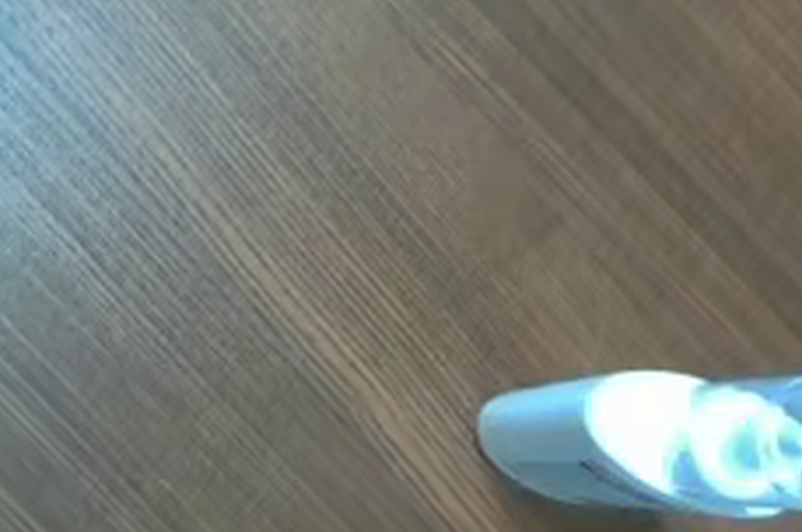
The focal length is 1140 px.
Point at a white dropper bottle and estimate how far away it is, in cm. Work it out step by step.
Pixel: (642, 435)
Endpoints: (677, 508), (680, 375)
Size in pixels = sqrt((680 - 677)^2 + (508 - 375)^2) = 133 px
True size: about 3.3 cm
Distance from the camera = focal length * true size / size in pixels = 1140 * 3.3 / 133 = 28.3 cm
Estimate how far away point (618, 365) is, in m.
0.39
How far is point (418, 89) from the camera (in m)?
0.39
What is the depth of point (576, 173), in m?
0.39
